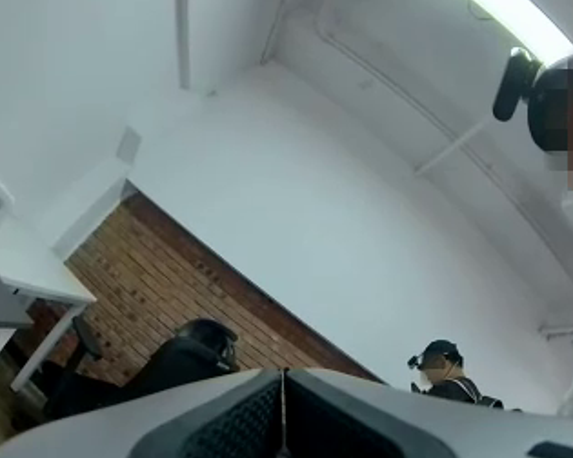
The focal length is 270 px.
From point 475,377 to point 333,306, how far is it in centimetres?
143.4

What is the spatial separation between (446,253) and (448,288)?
28.5cm

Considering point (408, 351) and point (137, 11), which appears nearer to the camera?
point (137, 11)

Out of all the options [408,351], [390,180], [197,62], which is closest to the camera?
[197,62]

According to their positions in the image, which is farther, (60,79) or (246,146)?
(246,146)

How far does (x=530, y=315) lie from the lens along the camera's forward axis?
7.122 feet

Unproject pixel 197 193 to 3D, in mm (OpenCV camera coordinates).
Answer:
(-568, -230, 1703)

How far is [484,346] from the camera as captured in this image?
6.319 feet

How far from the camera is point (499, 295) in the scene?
6.960 feet

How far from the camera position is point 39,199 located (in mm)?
1211

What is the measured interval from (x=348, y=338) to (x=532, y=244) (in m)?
1.879

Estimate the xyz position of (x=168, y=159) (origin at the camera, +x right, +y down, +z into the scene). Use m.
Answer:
(-0.781, -0.470, 1.716)

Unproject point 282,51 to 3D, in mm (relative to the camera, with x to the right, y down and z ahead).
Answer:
(-24, -1517, 2132)

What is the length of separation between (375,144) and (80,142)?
2.108m

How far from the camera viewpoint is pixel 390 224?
79.08 inches

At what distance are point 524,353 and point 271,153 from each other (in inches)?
116.20

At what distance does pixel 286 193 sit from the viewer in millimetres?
1861

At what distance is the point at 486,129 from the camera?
171.4 centimetres

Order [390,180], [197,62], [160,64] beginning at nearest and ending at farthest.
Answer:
1. [160,64]
2. [197,62]
3. [390,180]

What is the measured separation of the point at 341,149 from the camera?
2.100m

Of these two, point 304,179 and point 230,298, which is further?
point 304,179

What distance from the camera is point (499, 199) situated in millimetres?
1940

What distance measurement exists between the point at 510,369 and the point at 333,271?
1.989 m
